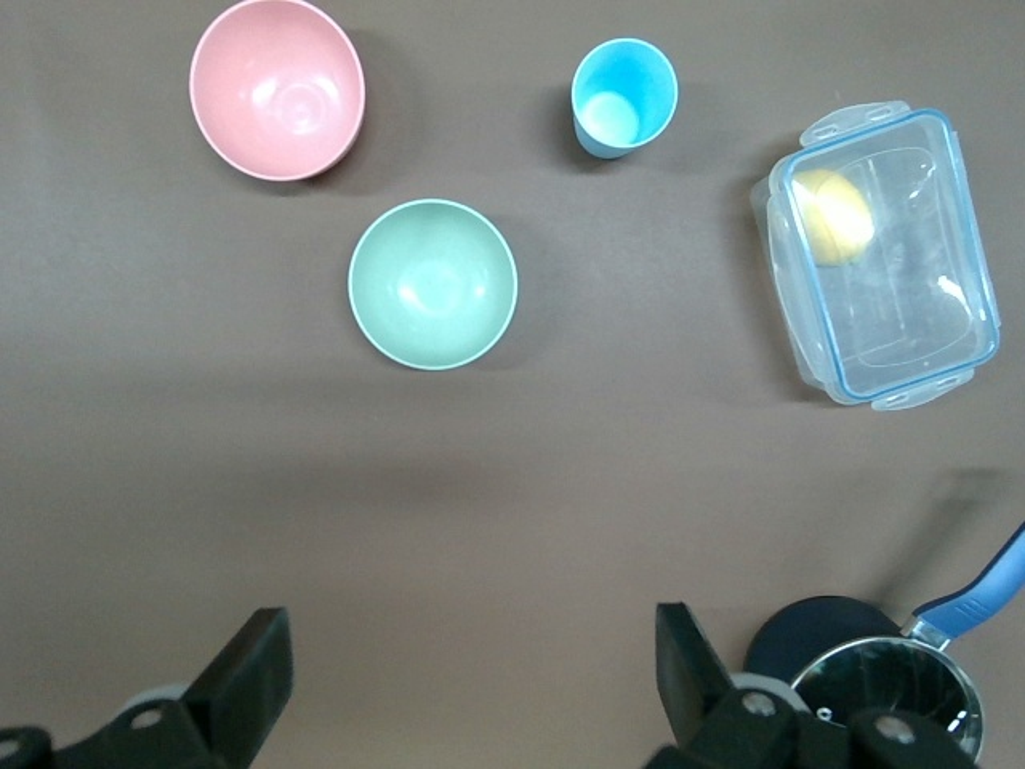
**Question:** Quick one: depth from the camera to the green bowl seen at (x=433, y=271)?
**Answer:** ~0.539 meters.

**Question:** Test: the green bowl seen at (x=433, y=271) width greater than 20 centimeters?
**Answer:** No.

